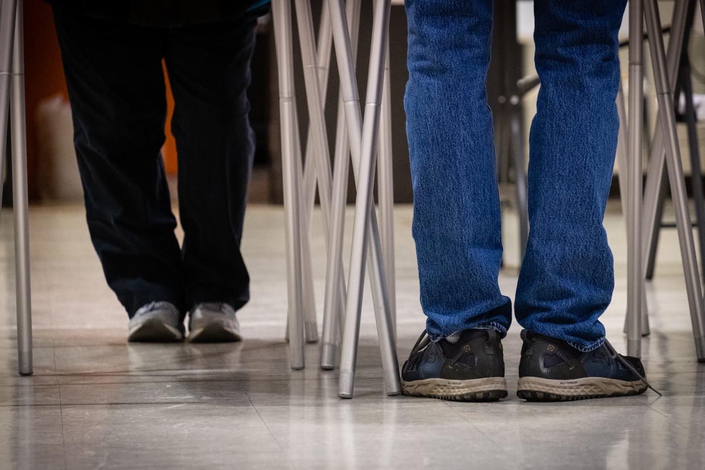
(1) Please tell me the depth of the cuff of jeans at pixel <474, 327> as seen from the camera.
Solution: Close to 239.2 centimeters.
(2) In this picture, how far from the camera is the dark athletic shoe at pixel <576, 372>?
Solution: I'd estimate 239.7 centimeters.
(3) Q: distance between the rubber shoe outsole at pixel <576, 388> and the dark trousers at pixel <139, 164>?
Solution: I'd say 121.0 centimeters.
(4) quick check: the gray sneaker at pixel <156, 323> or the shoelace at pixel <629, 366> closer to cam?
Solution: The shoelace, it seems.
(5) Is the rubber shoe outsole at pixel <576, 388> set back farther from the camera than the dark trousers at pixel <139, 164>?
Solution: No.
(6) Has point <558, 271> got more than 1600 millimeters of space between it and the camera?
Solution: Yes.
